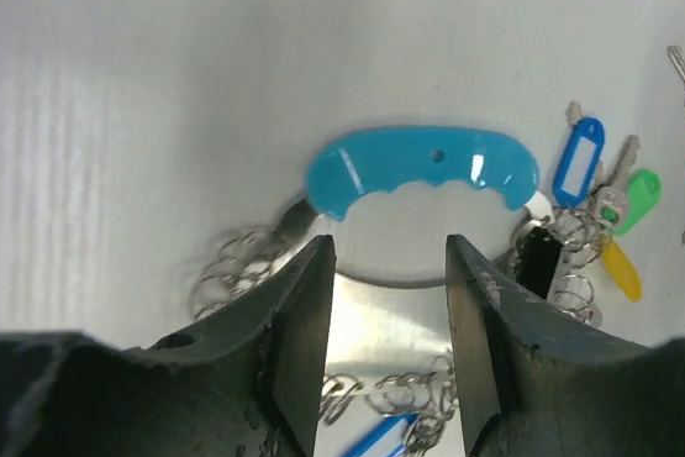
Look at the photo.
[request] Once the picture is rotated 180 degrees, which would have the larger top-origin y pixel value, the yellow-tagged key at 618,267 or the green-tagged key at 643,193?
[reply] the green-tagged key
[request] To slip past the green-tagged key at 643,193 without contact, should the gripper travel along the right or left part of the frame?
[reply] left
[request] Would a person facing the camera need to reach to their left to get the green-tagged key at 643,193?
[reply] yes
[request] If the image were mirrored left to right before planning, on which side, right or left, would the yellow-tagged key at 618,267 appear?
[reply] left
